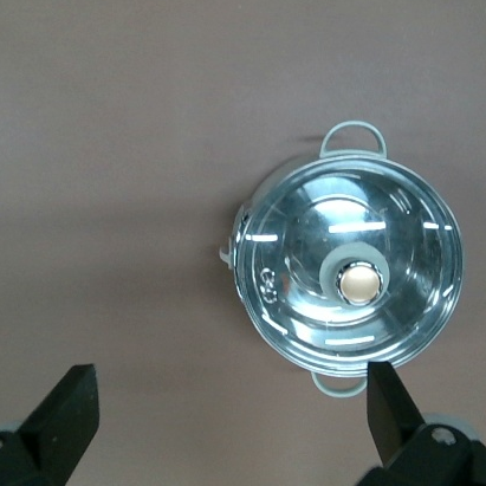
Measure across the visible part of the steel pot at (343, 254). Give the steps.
Physical size ≈ 23.9 cm
Opposite edges: (265, 339), (428, 185)
Size in the image = √((428 − 265)² + (339 − 185)²) = 224 px
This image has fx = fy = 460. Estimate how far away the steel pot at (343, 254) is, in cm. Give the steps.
Depth = focal length × physical size / size in the image = 460 × 23.9 / 224 = 49.1 cm
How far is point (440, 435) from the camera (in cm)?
10.3
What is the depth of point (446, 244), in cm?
49.6
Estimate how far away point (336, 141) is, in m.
0.59
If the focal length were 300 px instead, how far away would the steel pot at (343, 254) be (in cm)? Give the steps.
Depth = focal length × physical size / size in the image = 300 × 23.9 / 224 = 32.0 cm
